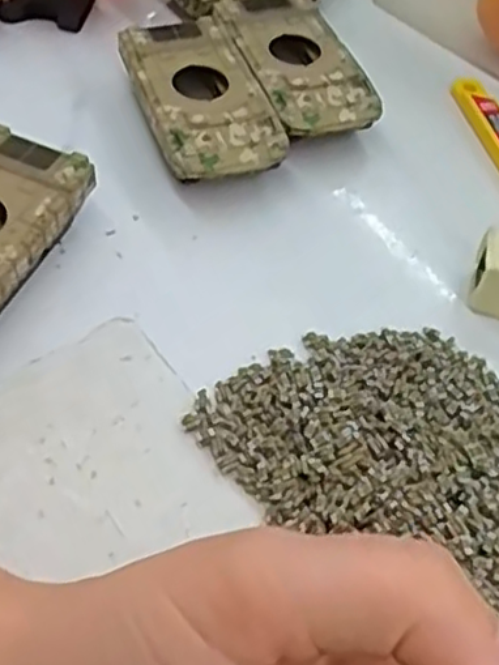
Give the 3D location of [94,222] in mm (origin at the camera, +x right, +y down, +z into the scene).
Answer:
(-62, -44, 328)

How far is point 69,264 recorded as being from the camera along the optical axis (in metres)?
0.318

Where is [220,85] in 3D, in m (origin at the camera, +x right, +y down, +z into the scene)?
(-0.013, -0.108, 0.353)

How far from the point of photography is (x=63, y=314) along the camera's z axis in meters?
0.303

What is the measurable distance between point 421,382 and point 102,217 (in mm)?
141

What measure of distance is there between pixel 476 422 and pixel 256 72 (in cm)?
18.1

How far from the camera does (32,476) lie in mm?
265

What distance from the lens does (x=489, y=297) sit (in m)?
0.310

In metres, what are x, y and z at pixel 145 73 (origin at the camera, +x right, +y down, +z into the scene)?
(-0.046, -0.114, 0.352)

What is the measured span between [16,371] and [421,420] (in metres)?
0.139

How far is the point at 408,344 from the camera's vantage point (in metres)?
0.301

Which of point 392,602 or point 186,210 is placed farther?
point 186,210

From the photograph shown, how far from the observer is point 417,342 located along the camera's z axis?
0.989 feet

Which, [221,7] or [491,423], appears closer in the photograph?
[491,423]

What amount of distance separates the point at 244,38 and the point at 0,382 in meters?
0.197

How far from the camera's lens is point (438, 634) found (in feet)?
0.451

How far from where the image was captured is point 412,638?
0.138 m

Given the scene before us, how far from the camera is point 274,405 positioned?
0.281 meters

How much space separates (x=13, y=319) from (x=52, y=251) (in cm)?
3.3

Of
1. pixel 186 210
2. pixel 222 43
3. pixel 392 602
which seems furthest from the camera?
pixel 222 43

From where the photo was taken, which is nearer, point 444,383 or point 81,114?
point 444,383

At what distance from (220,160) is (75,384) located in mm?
109

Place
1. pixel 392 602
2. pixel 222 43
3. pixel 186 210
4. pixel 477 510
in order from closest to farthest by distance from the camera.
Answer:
pixel 392 602 → pixel 477 510 → pixel 186 210 → pixel 222 43
